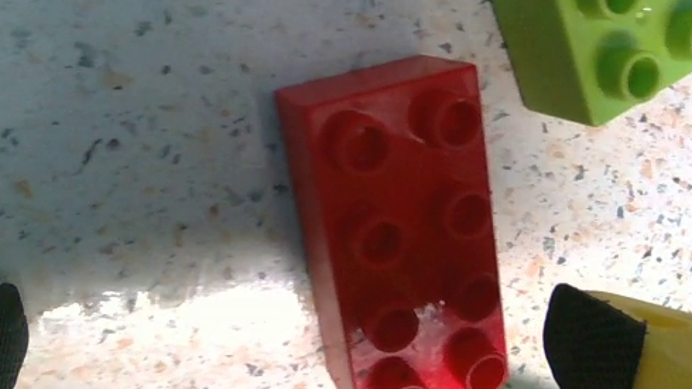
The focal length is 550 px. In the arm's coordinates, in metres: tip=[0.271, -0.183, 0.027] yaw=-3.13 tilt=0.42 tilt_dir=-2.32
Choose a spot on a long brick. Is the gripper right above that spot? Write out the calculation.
Long brick: at (398, 238)
Spot straight below the gripper: (260, 273)
Offset right in the image ≈ 0.018 m
Offset up in the image ≈ 0.014 m
Image right, in the arm's axes = (cos(yaw), sin(yaw)) = (cos(-3.13), sin(-3.13)) = (-1.000, -0.012)
Image up, in the arm's axes = (-sin(yaw), cos(yaw)) = (0.012, -1.000)
Move = offset right × image right + offset up × image up = 0.018 × (-1.000, -0.012) + 0.014 × (0.012, -1.000) = (-0.018, -0.014) m
Goal = tip + move = (0.271, -0.183) + (-0.018, -0.014) = (0.253, -0.197) m
Length of the move = √((-0.018)² + (-0.014)²) = 0.023 m
Lined up (within 0.02 m)? 0.023 ≥ 0.02, so no
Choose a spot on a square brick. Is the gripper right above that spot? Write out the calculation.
Square brick: at (612, 10)
Spot straight below the gripper: (260, 273)
Offset right in the image ≈ 0.057 m
Offset up in the image ≈ 0.051 m
Image right, in the arm's axes = (cos(yaw), sin(yaw)) = (cos(-3.13), sin(-3.13)) = (-1.000, -0.012)
Image up, in the arm's axes = (-sin(yaw), cos(yaw)) = (0.012, -1.000)
Move = offset right × image right + offset up × image up = 0.057 × (-1.000, -0.012) + 0.051 × (0.012, -1.000) = (-0.056, -0.052) m
Goal = tip + move = (0.271, -0.183) + (-0.056, -0.052) = (0.215, -0.235) m
Length of the move = √((-0.056)² + (-0.052)²) = 0.076 m
Lined up (within 0.02 m)? 0.076 ≥ 0.02, so no
